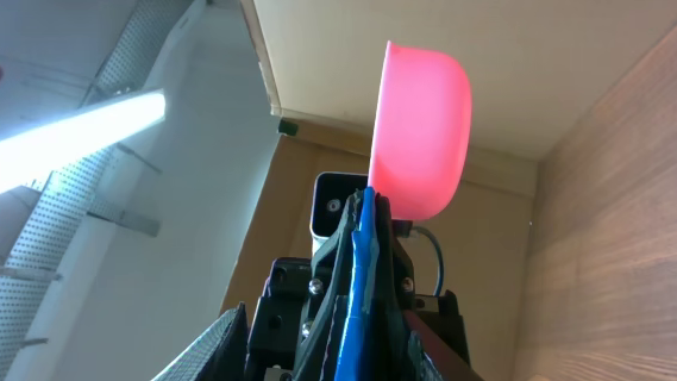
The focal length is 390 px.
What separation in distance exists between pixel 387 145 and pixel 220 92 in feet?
8.318

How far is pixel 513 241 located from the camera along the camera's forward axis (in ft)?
3.364

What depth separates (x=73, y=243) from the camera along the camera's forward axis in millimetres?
1907

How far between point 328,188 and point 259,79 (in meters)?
2.405

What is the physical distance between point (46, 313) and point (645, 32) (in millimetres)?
2448

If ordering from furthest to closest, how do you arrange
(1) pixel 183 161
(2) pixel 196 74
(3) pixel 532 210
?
(2) pixel 196 74 > (1) pixel 183 161 > (3) pixel 532 210

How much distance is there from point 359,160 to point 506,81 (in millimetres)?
451

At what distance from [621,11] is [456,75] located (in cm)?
67.5

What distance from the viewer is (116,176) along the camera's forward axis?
2119mm

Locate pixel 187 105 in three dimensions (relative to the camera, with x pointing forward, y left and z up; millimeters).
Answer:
(2456, 984, 554)

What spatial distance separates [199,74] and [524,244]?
2.254m

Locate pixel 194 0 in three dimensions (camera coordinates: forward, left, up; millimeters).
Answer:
(2362, 908, 1197)

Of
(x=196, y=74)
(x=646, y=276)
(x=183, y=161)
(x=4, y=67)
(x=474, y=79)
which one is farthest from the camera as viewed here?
(x=196, y=74)

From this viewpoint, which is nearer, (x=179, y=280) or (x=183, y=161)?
(x=179, y=280)

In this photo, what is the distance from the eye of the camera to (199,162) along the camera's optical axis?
7.677ft

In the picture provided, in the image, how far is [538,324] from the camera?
845 mm

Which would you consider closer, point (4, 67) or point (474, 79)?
point (474, 79)

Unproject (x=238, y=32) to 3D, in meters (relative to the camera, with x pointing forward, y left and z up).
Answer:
(2.595, 0.686, 1.082)

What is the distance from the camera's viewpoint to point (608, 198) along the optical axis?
0.691 metres

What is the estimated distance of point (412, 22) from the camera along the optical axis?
2.497ft

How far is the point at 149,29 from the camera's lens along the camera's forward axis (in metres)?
2.032

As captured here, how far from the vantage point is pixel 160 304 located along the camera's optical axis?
2100mm

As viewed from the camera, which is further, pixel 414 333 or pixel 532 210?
pixel 532 210
